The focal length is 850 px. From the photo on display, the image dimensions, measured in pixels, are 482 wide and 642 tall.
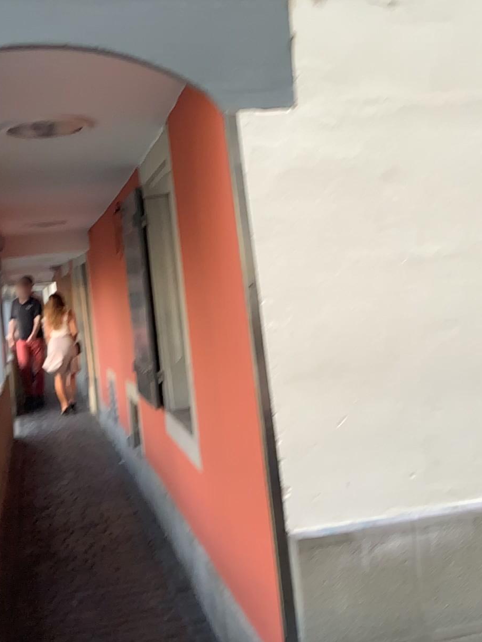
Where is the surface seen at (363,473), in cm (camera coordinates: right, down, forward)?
(37, 46, 259)

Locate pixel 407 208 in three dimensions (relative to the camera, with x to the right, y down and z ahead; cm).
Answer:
(52, -35, 263)

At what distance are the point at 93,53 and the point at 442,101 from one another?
1.09 metres

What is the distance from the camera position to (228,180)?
254 centimetres

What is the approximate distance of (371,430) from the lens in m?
2.60

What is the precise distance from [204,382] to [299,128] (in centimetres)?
101

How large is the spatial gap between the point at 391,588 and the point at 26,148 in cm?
250

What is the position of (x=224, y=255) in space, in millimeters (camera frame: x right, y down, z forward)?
(-51, -204, 2640)

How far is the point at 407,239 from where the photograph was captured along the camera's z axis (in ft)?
8.63

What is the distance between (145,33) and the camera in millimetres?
2466

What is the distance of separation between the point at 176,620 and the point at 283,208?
7.06ft

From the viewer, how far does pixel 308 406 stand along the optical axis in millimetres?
2557

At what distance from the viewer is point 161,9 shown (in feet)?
8.10

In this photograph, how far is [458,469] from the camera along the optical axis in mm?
2666

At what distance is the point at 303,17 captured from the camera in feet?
8.36

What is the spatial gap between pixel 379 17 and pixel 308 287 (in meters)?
0.87

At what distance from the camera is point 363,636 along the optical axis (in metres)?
2.57
